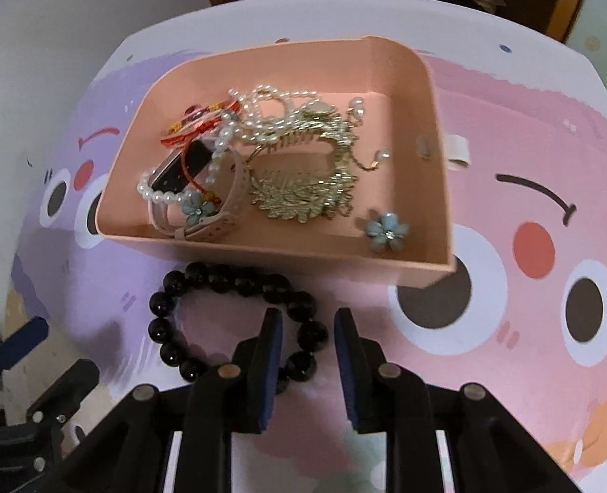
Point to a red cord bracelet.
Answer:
[195, 126]

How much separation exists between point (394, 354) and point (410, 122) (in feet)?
0.410

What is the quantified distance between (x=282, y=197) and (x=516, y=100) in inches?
7.70

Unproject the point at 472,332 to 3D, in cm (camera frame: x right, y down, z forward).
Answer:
(8.6, 4.4, 12.3)

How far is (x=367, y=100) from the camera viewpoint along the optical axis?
0.550 feet

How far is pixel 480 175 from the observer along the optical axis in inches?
5.64

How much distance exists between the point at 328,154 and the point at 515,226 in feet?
0.391

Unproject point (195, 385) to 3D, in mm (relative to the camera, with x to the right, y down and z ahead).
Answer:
(-31, 40, 71)

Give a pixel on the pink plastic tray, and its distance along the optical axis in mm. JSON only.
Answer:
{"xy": [287, 255], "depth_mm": 103}

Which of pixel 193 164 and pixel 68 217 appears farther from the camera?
pixel 68 217

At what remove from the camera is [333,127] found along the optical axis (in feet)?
0.493

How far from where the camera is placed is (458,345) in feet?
0.402

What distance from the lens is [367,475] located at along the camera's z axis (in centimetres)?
11.1

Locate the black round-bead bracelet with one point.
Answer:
[237,321]

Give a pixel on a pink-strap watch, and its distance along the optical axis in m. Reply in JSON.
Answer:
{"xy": [209, 219], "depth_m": 0.139}

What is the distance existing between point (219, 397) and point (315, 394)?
0.077m

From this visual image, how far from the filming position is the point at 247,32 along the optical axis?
221 mm

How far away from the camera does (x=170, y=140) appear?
151 mm

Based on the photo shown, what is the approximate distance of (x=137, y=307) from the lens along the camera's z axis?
6.32 inches

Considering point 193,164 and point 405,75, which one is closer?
point 405,75

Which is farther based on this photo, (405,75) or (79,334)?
(79,334)
